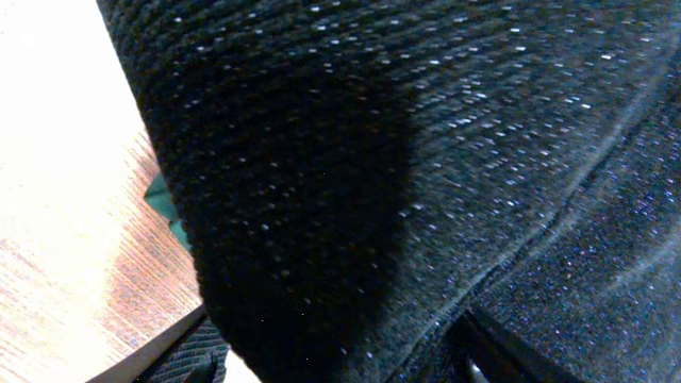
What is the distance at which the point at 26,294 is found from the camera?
16.7cm

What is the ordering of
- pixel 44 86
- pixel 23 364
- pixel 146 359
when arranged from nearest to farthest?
1. pixel 146 359
2. pixel 44 86
3. pixel 23 364

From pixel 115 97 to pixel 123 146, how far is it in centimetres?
2.4

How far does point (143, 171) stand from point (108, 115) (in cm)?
3.1

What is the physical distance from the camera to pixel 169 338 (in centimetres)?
6.8

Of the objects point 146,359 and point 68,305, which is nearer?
point 146,359

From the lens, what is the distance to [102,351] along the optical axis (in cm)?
18.8

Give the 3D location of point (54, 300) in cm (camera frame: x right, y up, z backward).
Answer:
(-14.5, -5.5, -17.2)

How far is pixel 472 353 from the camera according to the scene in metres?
0.08

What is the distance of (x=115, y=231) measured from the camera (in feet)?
0.58

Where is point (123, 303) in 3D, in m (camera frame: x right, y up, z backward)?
(-0.119, -0.061, -0.187)

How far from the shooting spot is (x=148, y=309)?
0.19 meters

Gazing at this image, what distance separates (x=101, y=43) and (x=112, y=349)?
16.0 centimetres

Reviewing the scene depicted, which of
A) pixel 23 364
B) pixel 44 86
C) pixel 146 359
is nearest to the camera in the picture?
pixel 146 359

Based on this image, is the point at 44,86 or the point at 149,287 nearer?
the point at 44,86

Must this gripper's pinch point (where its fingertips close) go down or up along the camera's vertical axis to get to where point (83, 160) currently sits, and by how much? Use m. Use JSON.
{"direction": "up", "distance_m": 0.049}

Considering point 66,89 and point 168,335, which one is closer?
point 168,335

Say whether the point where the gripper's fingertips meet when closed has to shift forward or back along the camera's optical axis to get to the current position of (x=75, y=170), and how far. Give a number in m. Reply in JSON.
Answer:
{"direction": "forward", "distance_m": 0.069}

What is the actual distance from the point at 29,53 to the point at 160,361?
0.16 metres

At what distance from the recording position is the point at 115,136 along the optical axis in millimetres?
168

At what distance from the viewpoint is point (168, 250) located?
0.19m

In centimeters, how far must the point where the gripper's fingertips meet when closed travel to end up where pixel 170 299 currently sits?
14.3

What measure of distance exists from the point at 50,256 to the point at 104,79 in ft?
0.30

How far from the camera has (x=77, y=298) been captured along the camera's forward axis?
0.580 feet

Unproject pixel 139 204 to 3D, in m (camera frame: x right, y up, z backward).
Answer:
(-0.105, -0.006, -0.179)

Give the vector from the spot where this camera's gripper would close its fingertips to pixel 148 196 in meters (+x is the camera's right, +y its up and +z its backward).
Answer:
(-0.097, 0.032, -0.079)

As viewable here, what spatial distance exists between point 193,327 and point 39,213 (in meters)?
0.14
